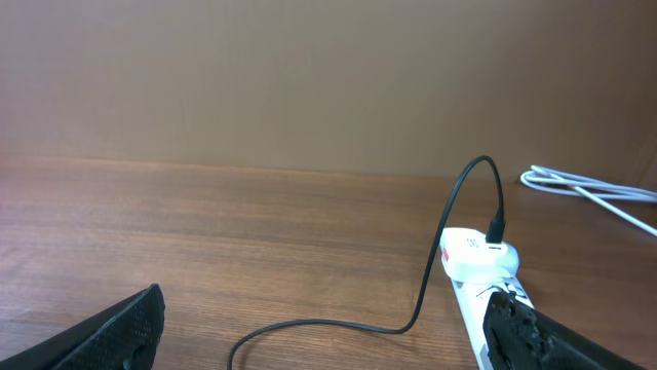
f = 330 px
### Does the white adapter located at (479, 262) lie closer than 48 cm to the tips of the claw?
Yes

